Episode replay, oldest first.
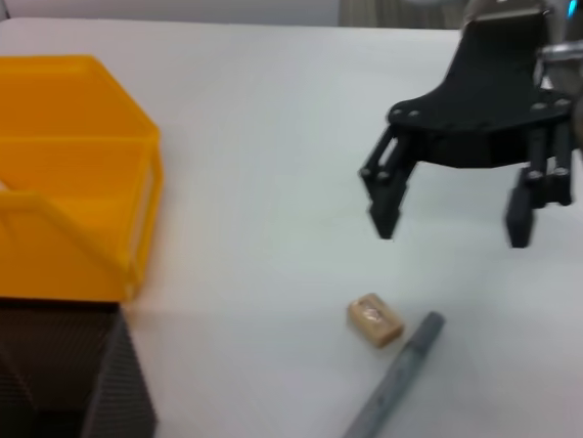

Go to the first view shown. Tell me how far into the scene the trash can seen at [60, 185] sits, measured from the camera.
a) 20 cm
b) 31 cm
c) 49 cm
c

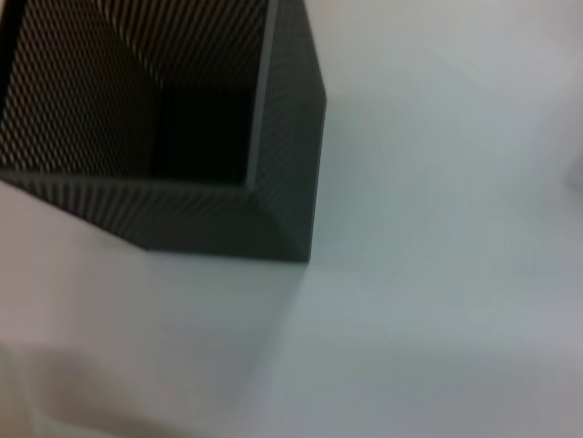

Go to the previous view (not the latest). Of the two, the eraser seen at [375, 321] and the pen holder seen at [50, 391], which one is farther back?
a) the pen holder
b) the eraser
b

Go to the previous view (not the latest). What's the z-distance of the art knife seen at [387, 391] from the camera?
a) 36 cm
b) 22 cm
a

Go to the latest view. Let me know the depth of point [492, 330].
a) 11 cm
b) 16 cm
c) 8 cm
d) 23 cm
d

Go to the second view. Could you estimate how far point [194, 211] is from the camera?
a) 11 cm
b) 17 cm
b

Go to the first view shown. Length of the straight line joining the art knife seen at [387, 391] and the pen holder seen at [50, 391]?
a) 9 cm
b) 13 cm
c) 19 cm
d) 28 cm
c

